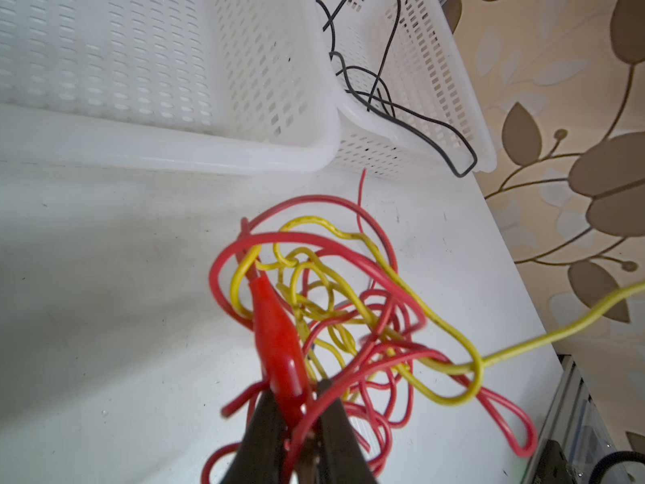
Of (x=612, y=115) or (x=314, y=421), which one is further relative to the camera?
(x=612, y=115)

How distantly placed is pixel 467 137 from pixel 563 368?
0.465 metres

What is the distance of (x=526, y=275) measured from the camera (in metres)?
0.587

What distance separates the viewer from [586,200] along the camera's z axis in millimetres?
505

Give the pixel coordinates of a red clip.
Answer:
(273, 327)

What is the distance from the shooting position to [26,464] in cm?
12.1

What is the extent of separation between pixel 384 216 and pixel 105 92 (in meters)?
0.297

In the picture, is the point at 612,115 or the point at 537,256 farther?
the point at 537,256

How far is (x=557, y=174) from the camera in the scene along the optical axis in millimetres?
524

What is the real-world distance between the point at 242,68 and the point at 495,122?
543 mm

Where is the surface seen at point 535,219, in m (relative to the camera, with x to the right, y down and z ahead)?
(0.408, -0.041, 0.559)

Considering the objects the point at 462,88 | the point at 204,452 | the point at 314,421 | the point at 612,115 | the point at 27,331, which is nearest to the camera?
the point at 314,421

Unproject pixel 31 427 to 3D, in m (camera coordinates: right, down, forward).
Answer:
(-0.149, 0.089, 0.125)

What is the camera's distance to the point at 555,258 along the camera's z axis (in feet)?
1.803

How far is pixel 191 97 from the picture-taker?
0.229 metres

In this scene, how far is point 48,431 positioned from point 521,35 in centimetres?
76.8

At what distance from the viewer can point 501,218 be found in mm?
598

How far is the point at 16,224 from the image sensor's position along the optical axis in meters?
0.142
